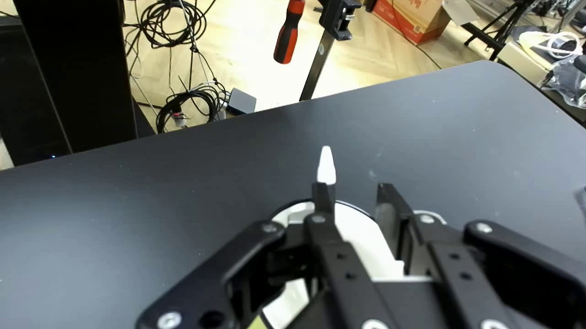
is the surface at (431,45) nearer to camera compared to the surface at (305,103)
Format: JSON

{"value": false}

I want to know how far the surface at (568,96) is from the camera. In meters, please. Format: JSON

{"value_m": 1.22}

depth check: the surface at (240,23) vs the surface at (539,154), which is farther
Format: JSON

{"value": "surface at (240,23)"}

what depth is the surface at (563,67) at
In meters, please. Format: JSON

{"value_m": 1.21}

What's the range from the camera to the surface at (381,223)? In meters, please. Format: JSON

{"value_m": 0.17}

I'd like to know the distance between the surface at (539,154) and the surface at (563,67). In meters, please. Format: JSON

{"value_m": 1.03}

